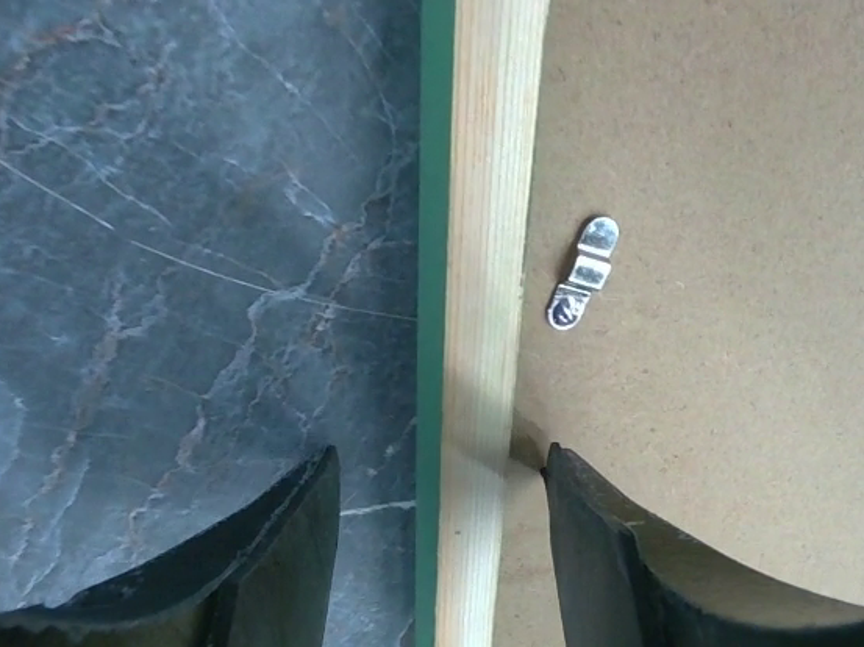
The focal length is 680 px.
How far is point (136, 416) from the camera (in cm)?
13.4
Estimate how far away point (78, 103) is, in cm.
10.6
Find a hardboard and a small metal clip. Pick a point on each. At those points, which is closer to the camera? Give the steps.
Hardboard: at (821, 378), depth ≈ 16.9 cm
Small metal clip: at (596, 243), depth ≈ 13.1 cm
Compare the depths: 13.1 < 16.9
Closer to the camera: small metal clip
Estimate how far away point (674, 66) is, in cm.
12.0
